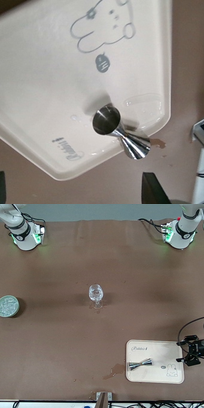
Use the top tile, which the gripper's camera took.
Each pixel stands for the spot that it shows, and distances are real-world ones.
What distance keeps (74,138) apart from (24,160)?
79 mm

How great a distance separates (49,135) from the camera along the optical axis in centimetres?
31.0

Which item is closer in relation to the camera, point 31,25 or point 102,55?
point 31,25

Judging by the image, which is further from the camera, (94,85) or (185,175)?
(185,175)

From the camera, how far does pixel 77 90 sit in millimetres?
271

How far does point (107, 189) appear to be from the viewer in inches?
22.55

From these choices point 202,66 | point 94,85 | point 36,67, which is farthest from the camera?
point 202,66

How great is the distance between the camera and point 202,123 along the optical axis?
0.499 meters

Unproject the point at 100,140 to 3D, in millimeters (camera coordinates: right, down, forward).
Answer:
(-2, 64, 382)

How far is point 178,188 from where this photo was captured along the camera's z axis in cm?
90.1

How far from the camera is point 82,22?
0.685 ft

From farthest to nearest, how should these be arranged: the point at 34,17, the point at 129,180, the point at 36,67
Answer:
the point at 129,180 → the point at 36,67 → the point at 34,17

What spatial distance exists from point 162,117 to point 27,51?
276 mm

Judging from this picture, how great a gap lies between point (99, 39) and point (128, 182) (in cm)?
46.0

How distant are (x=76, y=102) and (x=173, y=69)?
14.4 centimetres

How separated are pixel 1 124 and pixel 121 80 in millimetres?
151

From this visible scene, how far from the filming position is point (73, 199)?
1.725 ft

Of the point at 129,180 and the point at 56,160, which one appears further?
the point at 129,180

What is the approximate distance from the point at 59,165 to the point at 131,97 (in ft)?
0.540

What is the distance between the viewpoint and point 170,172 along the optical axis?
0.694 m

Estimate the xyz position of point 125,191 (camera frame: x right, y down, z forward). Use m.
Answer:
(0.065, 0.243, 0.640)

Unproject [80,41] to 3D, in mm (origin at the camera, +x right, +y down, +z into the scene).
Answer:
(-21, -59, 224)

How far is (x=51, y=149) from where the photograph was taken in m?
0.336
